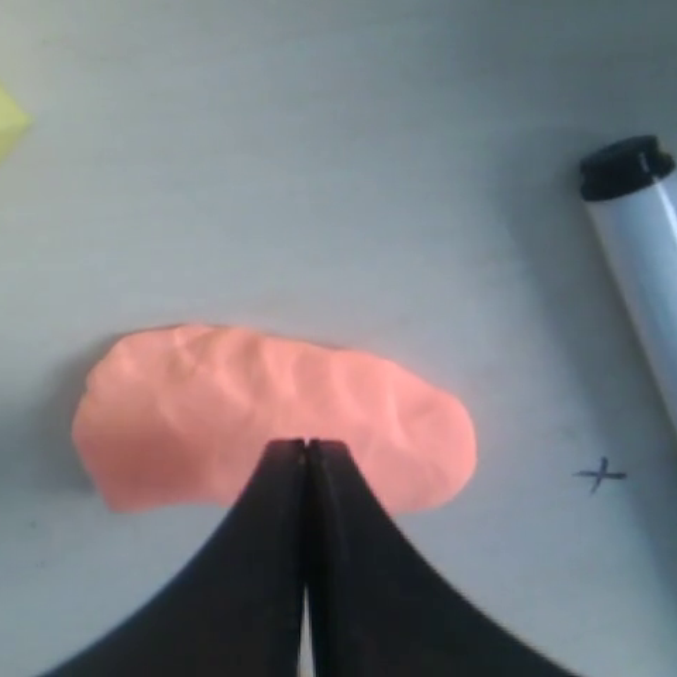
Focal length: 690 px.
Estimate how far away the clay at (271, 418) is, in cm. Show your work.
Actual size ≈ 8.2 cm
Edge pixels: (75, 418), (468, 418)
Size in the image = 468 − 75 = 393 px
Depth = focal length × actual size ÷ size in the image = 690 × 8.2 ÷ 393 = 14.4 cm
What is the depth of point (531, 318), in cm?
14.1
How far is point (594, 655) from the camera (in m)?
0.17
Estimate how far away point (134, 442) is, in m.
0.15
